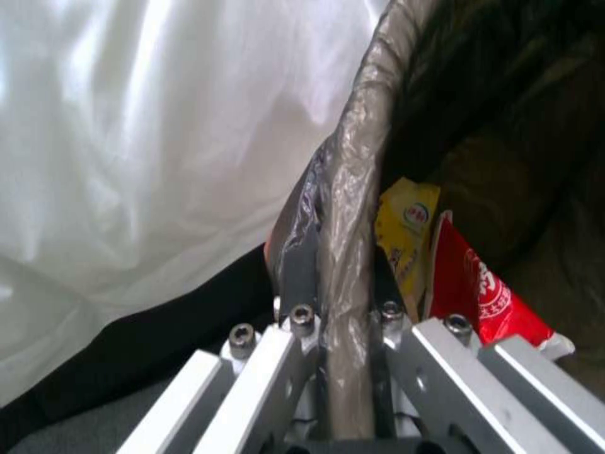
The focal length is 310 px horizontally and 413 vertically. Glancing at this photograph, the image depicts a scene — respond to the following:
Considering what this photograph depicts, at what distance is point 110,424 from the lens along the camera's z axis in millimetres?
323

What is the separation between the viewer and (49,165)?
150mm

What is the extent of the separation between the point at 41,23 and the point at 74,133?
36 millimetres

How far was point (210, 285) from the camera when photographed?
0.303m

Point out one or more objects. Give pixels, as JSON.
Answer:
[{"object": "yellow wrapper", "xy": [406, 221]}, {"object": "red-and-white wrapper", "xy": [486, 290]}]

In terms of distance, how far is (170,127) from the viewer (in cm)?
16.8

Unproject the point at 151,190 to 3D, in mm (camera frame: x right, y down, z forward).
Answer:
(-88, -18, 180)

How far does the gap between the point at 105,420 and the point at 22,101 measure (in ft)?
0.917

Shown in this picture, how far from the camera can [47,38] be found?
136 mm

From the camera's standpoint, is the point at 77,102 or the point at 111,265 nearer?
the point at 77,102

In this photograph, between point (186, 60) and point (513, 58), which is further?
point (513, 58)

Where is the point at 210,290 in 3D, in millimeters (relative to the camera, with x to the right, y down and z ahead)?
(-92, 44, 308)

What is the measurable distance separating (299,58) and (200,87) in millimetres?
59

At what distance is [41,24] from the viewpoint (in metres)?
0.134

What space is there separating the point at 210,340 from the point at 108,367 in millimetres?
101

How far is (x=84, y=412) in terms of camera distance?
1.047ft

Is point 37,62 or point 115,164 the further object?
point 115,164

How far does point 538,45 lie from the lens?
0.660 ft
